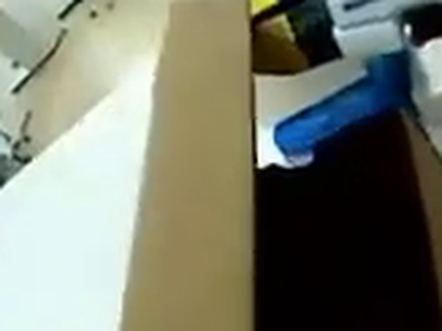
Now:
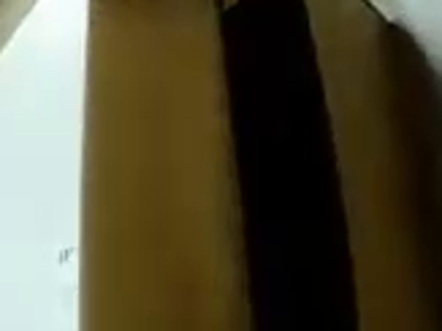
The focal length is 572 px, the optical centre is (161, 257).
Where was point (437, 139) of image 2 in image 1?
out of view
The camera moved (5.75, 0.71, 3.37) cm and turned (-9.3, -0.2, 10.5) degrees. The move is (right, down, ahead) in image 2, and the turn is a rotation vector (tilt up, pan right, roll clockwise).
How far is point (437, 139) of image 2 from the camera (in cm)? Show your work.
In image 1: out of view, so can't triangulate
Depth by eye ≈ 25.2 cm
